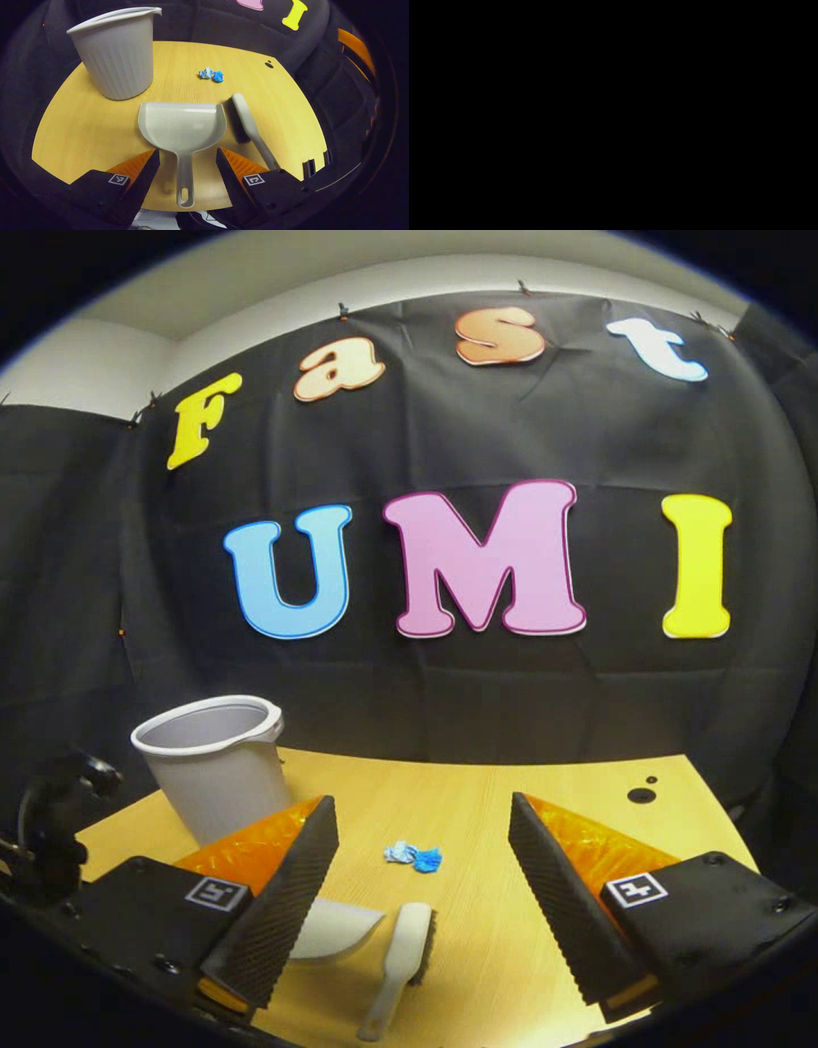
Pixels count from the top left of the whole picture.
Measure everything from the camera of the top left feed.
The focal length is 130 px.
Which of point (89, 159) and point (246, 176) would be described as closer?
point (246, 176)

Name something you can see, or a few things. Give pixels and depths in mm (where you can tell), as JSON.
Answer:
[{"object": "dustpan", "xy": [182, 125]}, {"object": "garbage bin", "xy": [117, 57], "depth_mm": 153}, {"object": "desk", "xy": [82, 120]}, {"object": "broom", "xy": [249, 125]}]

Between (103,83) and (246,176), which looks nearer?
(246,176)

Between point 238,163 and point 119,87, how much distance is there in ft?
0.835

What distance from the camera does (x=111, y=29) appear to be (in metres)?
0.103

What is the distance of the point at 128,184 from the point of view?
6.8cm

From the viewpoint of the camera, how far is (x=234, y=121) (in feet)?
0.927

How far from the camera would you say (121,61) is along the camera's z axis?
0.167 m

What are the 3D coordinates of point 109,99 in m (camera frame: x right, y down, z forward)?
(-0.229, -0.038, 0.249)

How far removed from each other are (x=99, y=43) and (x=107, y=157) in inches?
8.94

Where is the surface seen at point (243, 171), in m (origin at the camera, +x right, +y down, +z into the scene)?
(0.036, 0.057, 0.100)

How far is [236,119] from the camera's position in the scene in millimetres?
288

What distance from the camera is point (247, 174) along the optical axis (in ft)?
0.316

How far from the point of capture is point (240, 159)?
0.124m

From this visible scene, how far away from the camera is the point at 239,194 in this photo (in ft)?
0.257

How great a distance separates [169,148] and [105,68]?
0.647 feet

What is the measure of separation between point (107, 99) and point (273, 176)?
350mm
